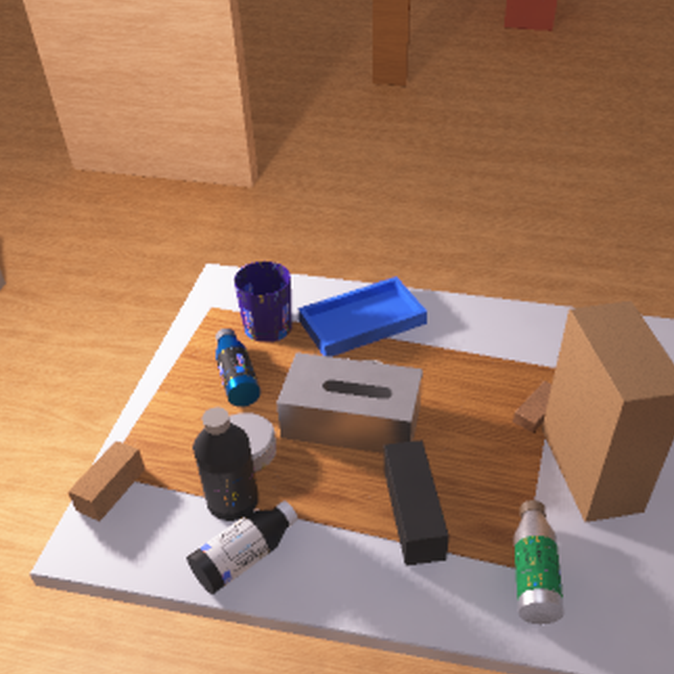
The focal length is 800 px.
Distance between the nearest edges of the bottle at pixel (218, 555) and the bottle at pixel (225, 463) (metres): 0.020
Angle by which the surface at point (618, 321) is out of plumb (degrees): 90
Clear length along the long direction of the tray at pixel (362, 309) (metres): 0.159
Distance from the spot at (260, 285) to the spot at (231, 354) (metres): 0.156
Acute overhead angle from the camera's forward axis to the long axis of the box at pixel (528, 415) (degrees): 42
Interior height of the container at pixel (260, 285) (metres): 0.090
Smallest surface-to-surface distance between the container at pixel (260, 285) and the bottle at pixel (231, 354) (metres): 0.023
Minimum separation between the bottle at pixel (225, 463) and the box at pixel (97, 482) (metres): 0.098
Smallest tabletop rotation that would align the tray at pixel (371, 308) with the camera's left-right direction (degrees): 25
